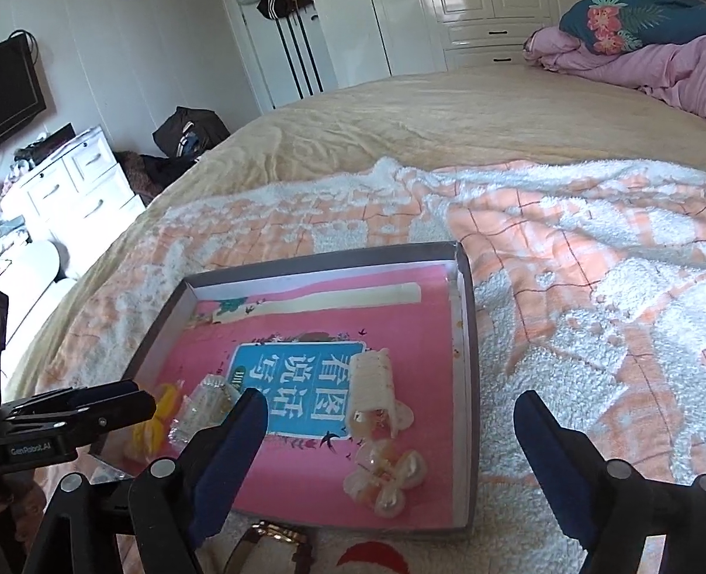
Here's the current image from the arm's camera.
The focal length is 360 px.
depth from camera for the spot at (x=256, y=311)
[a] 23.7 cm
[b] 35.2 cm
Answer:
b
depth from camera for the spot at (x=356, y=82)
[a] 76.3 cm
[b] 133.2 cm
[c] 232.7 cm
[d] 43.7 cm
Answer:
c
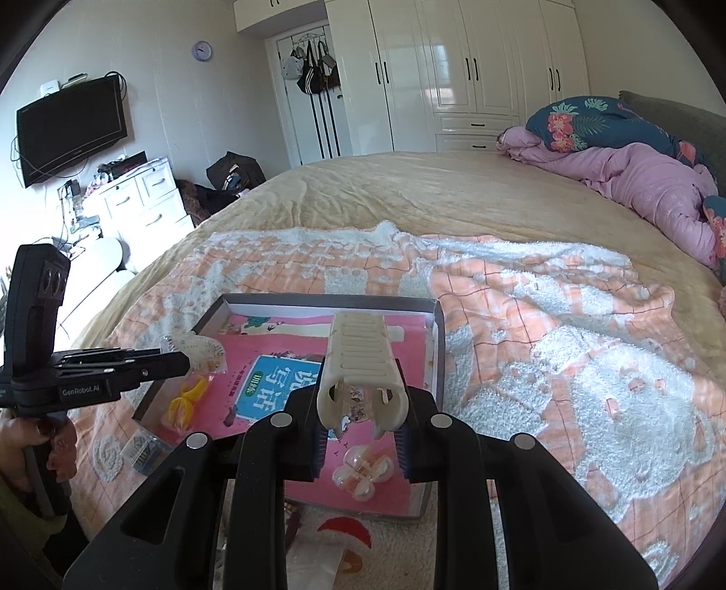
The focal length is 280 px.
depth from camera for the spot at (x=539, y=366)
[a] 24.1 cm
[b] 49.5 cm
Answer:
a
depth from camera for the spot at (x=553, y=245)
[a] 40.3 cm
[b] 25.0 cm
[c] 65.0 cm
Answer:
a
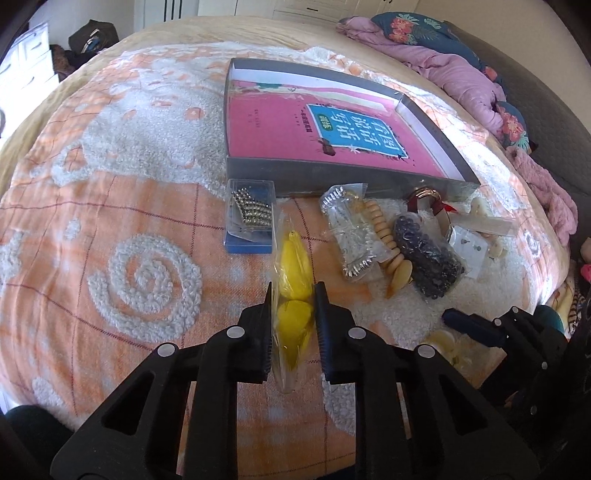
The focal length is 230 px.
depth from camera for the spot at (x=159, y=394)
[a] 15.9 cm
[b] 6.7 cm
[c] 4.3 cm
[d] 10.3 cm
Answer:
c
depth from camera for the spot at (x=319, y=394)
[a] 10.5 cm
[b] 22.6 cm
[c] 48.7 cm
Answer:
a
